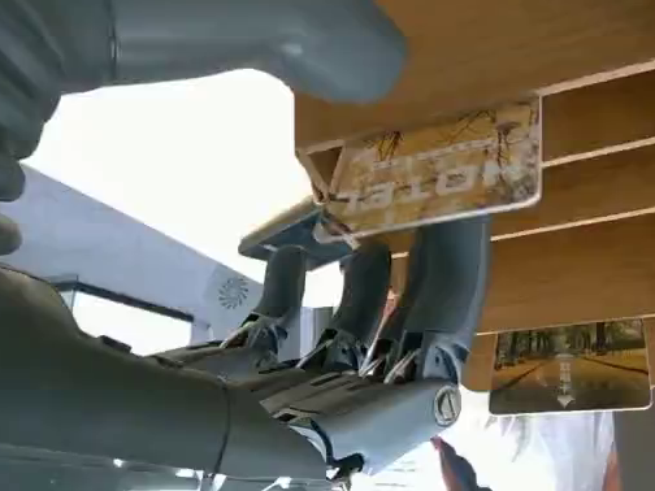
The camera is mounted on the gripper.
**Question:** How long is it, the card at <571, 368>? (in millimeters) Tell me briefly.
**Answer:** Judging from the image, the card at <571, 368> is about 53 millimeters long.

